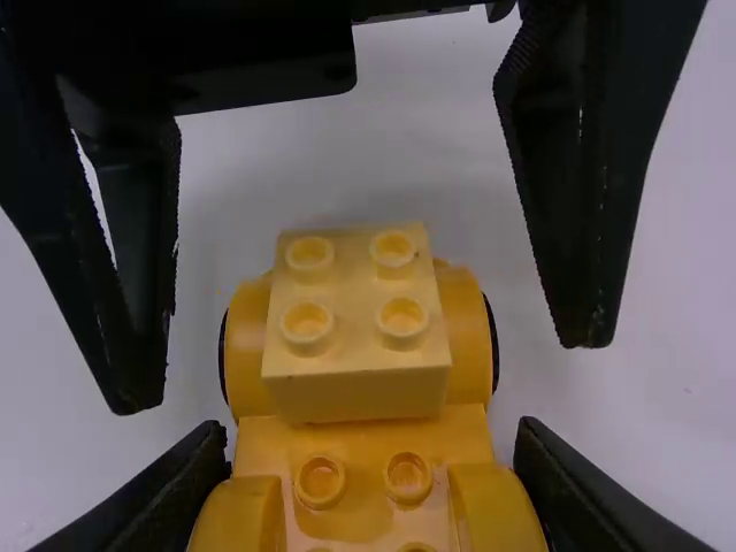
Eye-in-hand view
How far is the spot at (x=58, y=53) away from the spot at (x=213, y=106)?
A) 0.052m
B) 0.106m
A
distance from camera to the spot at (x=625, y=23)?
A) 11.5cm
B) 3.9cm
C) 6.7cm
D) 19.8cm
C
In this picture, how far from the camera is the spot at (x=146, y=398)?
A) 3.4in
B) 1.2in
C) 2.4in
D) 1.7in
A
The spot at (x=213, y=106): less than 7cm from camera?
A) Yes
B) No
B
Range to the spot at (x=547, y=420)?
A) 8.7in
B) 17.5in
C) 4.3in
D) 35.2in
C
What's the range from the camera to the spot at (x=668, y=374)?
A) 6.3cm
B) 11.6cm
B
